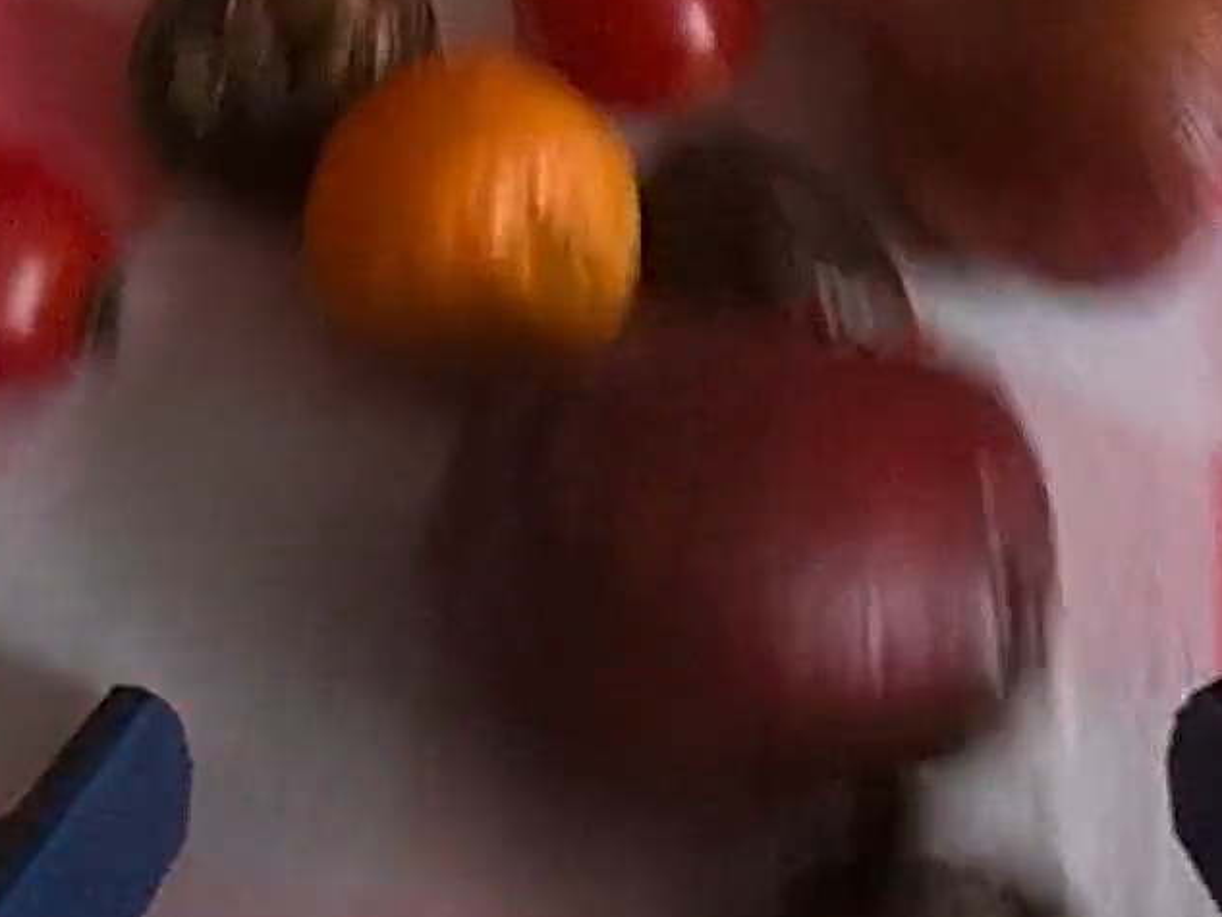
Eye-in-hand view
Operator: To push the dark fruit at column 296, row 12 off the nearer of the photo's left and right edges, which side of it do I poke, left or right?
Robot: right
Operator: Sweeping sideways from the photo's centre, which direction gets you to the dark fruit at column 296, row 12 before you hit the edge, right or left?
Robot: left
